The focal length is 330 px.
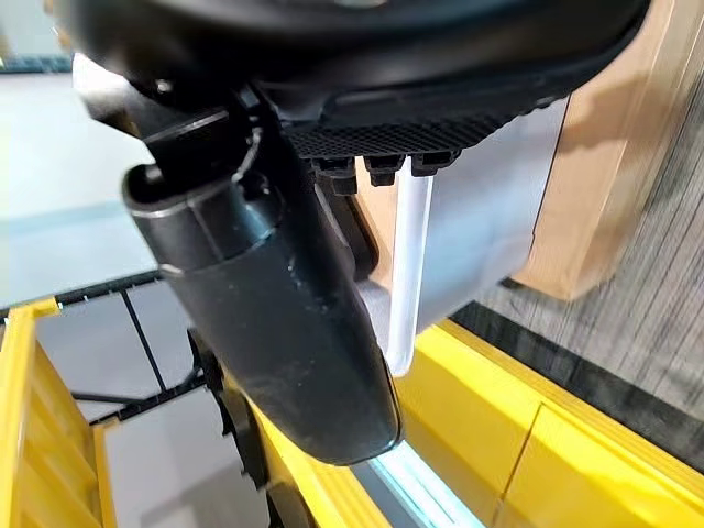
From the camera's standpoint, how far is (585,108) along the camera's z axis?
43.6 centimetres

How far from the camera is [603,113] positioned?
423mm

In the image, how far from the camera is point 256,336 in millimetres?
70

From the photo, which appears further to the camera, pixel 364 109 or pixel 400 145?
pixel 400 145

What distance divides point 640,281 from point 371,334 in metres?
0.702

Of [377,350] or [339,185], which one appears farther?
[339,185]

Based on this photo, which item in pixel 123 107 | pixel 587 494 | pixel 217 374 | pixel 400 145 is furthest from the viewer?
pixel 217 374

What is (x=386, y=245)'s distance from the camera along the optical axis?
493mm

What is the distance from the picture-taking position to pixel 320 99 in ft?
0.178

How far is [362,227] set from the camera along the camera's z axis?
0.522m

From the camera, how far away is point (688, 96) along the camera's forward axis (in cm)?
47.3

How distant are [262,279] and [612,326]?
780 millimetres

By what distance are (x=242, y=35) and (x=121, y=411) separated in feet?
4.006

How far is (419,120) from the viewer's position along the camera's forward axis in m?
0.062

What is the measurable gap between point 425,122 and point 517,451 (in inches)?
30.01

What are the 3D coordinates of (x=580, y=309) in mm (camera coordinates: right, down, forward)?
(466, 74, 678)

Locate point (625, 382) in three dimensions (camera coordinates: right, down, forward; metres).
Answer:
(0.532, 0.212, 0.644)
